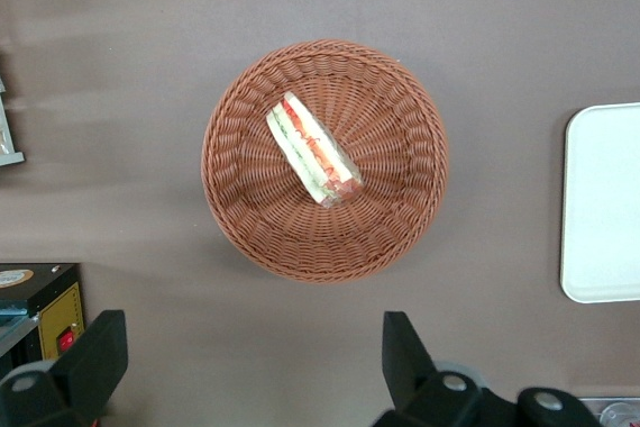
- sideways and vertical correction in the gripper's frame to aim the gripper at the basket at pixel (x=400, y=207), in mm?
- 155 mm to the right and 51 mm down.
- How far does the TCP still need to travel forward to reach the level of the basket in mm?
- 391 mm.
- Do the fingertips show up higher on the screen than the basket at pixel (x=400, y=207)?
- No.
